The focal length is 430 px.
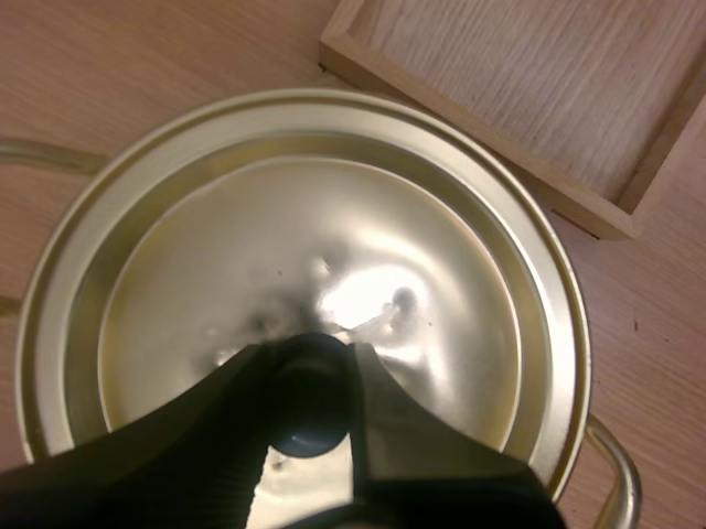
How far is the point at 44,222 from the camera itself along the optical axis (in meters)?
0.188

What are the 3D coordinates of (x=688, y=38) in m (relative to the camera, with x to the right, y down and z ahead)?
(0.152, -0.105, 0.198)

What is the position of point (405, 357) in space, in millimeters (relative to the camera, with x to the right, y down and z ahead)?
(15, 31, 142)

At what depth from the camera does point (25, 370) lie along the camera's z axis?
12.4 centimetres

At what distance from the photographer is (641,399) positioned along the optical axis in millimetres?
221

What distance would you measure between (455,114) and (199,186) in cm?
10.6

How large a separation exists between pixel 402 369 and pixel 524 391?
41 mm

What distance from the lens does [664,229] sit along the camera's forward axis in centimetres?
21.4

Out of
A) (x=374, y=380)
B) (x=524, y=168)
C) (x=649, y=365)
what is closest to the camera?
(x=374, y=380)

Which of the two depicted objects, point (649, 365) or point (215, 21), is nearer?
point (215, 21)

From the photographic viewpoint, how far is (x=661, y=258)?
0.215m

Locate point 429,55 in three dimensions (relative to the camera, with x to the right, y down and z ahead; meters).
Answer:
(0.030, -0.092, 0.188)

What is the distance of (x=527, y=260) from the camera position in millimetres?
133

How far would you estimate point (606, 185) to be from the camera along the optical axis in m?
0.200

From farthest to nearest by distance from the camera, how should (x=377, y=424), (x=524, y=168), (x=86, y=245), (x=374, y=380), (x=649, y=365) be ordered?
(x=649, y=365), (x=524, y=168), (x=86, y=245), (x=374, y=380), (x=377, y=424)

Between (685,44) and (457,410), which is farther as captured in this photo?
(685,44)

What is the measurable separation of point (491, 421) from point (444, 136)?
9.4cm

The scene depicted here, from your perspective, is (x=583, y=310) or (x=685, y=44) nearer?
(x=583, y=310)

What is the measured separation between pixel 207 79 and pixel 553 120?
15.7 cm

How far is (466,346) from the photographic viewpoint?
0.467 ft

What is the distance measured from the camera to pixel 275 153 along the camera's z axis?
13.5 cm

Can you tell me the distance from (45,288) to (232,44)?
0.128 m

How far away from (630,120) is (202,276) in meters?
0.200
